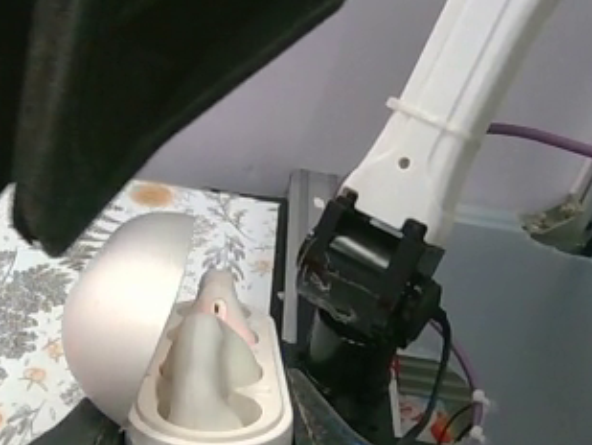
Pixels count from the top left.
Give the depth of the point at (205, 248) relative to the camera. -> The depth is 66.5 centimeters.
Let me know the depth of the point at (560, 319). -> Somewhere near 67.7 centimeters.
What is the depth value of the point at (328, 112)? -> About 76.1 centimeters from the camera.
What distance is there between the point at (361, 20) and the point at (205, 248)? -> Just about 25.2 centimeters.
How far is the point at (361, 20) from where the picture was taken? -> About 71.1 centimeters.
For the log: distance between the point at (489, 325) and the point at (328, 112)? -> About 26.0 centimeters.
